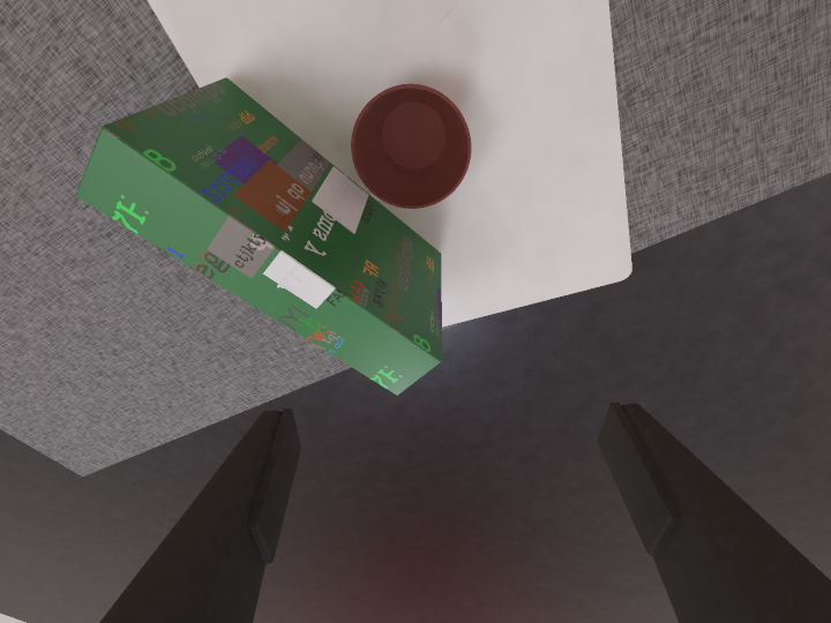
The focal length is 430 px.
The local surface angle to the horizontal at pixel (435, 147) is 1 degree.
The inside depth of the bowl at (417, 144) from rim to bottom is 4 centimeters.
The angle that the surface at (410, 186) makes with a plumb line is 26 degrees.
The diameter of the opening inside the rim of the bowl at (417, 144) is 9 centimeters.
